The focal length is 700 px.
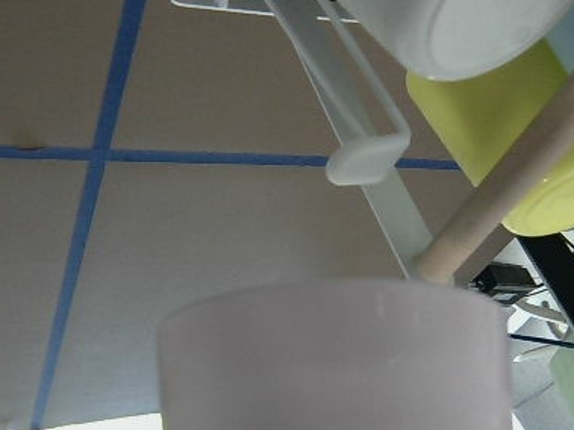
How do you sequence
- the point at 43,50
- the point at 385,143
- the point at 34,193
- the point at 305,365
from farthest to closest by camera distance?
1. the point at 34,193
2. the point at 43,50
3. the point at 385,143
4. the point at 305,365

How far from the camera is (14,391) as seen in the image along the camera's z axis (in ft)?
1.983

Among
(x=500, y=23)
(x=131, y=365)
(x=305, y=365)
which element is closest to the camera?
(x=305, y=365)

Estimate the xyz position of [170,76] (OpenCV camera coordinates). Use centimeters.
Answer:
(-6.1, -7.3, 37.2)

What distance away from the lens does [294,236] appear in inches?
21.16

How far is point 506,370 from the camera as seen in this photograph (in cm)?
11.7

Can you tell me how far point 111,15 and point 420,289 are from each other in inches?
10.65

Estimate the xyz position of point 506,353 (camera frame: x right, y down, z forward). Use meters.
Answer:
(0.037, 0.024, 0.119)

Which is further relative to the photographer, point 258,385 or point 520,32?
point 520,32

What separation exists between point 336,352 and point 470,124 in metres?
0.201

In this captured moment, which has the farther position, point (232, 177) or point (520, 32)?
point (232, 177)

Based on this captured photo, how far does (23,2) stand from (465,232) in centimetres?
21.6

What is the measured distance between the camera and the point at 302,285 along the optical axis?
0.101 meters

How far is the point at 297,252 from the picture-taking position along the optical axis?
558 mm

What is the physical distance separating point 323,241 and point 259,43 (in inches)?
8.64

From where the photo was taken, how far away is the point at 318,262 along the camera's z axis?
1.909 feet

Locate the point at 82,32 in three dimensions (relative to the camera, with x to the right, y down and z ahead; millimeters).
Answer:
(-96, -86, 334)

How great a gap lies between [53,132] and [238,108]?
0.103m

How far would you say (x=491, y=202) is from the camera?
0.739ft

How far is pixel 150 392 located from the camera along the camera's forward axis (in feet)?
2.290

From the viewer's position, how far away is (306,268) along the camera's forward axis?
583 millimetres

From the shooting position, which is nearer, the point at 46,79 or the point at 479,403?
the point at 479,403

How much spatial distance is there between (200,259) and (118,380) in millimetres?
200
